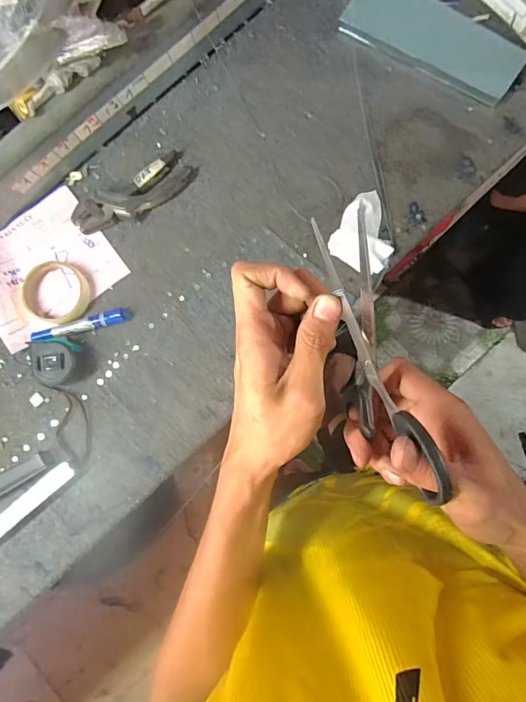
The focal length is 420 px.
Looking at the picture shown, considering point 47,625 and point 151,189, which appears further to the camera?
point 47,625

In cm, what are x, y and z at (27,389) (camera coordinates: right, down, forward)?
(-33.0, 5.4, 58.7)

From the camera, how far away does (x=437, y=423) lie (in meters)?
0.267

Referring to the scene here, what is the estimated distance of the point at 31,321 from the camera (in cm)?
59.0

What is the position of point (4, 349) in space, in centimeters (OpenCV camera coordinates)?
(-36.0, -0.3, 58.3)

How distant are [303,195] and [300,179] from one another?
0.025 m

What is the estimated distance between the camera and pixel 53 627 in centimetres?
141.1

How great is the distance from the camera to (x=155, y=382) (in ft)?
1.919

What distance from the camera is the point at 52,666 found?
4.607ft

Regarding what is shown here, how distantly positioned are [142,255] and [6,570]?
463mm

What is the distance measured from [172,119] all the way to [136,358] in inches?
13.99

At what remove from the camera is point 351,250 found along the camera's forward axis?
584mm

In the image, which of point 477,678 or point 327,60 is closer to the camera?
point 477,678

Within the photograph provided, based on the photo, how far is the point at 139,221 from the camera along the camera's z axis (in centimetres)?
60.1

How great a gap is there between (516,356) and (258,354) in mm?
1492

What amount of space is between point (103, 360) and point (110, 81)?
36.9cm

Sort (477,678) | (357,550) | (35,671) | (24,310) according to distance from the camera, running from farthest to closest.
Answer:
(35,671)
(24,310)
(357,550)
(477,678)

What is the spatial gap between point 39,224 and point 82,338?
0.183m

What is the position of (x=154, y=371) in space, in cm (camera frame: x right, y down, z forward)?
(-15.2, 2.9, 58.7)

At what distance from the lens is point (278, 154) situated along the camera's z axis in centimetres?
60.6

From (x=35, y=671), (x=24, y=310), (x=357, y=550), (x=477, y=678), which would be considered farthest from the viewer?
(x=35, y=671)

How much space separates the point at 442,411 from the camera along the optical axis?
0.264 meters

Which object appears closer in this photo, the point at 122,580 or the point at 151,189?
the point at 151,189
